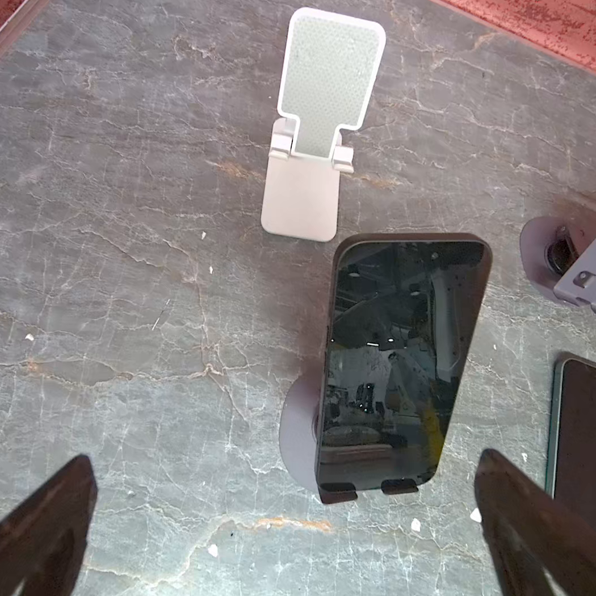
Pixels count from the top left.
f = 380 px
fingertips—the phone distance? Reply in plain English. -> I estimate 0.11 metres.
